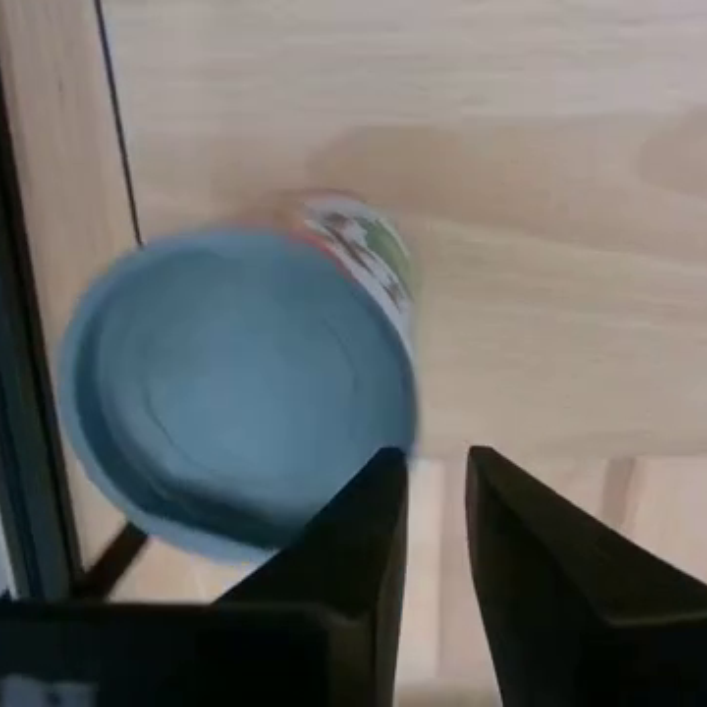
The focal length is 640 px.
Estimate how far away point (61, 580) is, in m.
0.28
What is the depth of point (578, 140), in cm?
17.1
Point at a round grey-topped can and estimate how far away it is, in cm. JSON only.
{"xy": [238, 372], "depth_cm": 12.2}
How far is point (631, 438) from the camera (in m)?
0.20
